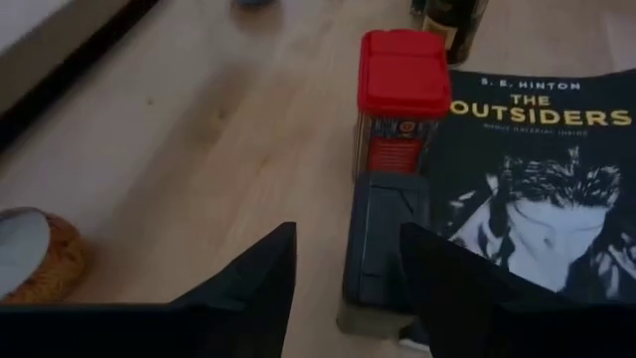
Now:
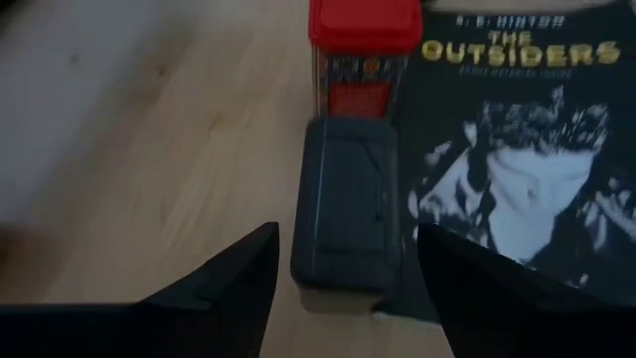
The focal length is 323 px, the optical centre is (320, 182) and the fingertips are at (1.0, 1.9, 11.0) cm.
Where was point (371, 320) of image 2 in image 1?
[398, 345]
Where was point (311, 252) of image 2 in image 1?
[358, 277]
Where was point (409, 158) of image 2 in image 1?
[437, 204]
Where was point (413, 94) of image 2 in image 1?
[442, 146]
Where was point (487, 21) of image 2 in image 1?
[509, 84]
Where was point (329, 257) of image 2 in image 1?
[371, 282]
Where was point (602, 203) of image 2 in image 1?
[615, 255]
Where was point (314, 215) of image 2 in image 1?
[361, 249]
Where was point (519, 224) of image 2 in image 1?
[535, 268]
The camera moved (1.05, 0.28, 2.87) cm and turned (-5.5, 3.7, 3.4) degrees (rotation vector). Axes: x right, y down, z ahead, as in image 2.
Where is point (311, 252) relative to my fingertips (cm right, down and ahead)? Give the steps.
Match in image 1: (358, 277)
Lens distortion: small
Corrected for the turn = (358, 277) rotated by (5.5, -3.7, -3.4) degrees = (341, 242)
Shift in x = 341 - 311 = 30 px
Pixels from centre = 341 - 320 = 21 px
Depth = (focal length · move right - pixels from centre · move ahead) / shift = (323 · 1.05 - 21 · 2.87) / 30 = (339.15 - 60.27) / 30 = 278.88 / 30 = 9.3 cm
Right of the camera = (x - centre x) · depth / focal length = (311 - 320) · 9.3 / 323 = -0.3 cm
Down from the camera = (y - centre y) · depth / focal length = (252 - 182) · 9.3 / 323 = 2.0 cm
From the fingertips = (right, down, depth) - fingertips = (-0.3, 2.0, 9.3) - (1.0, 1.9, 11.0) = (-1.3, 0.1, -1.7) cm
Between the fingers? yes
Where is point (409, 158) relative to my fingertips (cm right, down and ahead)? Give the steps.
Match in image 1: (437, 204)
Lens distortion: small
Corrected for the turn = (437, 204) rotated by (5.5, -3.7, -3.4) degrees = (414, 167)
Shift in y = 167 - 158 = 9 px, too small to triangulate
Depth by eye ≈ 18.0 cm
Right of the camera = (x - centre x) · depth / focal length = (409 - 320) · 18.0 / 323 = 5.0 cm
Down from the camera = (y - centre y) · depth / focal length = (158 - 182) · 18.0 / 323 = -1.3 cm
From the fingertips = (right, down, depth) - fingertips = (5.0, -1.3, 18.0) - (1.0, 1.9, 11.0) = (4.0, -3.2, 7.0) cm
Between the fingers? no
